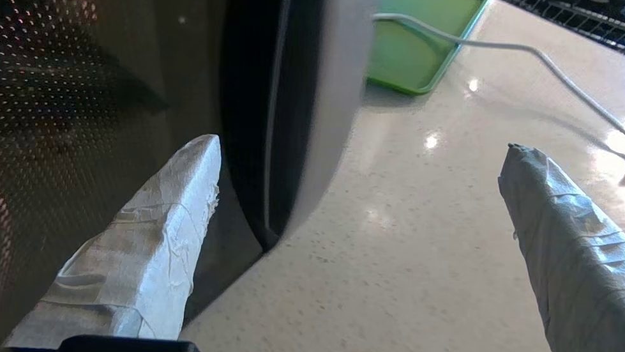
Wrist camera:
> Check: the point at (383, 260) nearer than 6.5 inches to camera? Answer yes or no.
No.
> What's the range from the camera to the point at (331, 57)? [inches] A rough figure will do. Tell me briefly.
Measured from the camera, the point at (331, 57) is 6 inches away.
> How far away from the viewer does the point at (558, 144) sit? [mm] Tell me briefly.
The point at (558, 144) is at a depth of 482 millimetres.
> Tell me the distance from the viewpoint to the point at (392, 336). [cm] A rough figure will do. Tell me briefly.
The point at (392, 336) is at a depth of 30 centimetres.
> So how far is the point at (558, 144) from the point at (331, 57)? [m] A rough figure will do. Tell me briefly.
As the crow flies, the point at (558, 144) to the point at (331, 57) is 0.44 metres.
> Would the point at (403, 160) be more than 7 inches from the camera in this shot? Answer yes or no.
Yes.
